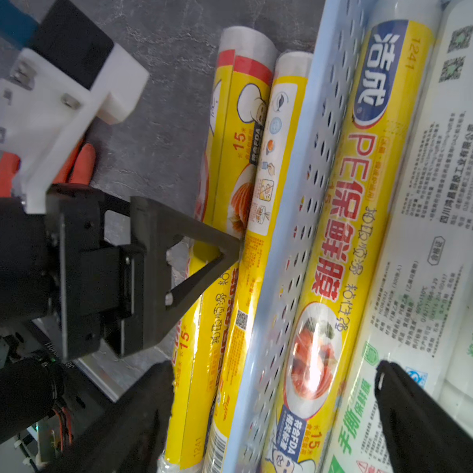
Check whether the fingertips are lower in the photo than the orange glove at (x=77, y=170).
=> yes
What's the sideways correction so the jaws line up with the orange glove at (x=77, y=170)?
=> 196 mm left
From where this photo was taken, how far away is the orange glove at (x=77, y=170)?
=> 259 mm
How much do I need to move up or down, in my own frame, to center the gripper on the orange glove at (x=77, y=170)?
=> 23 mm up
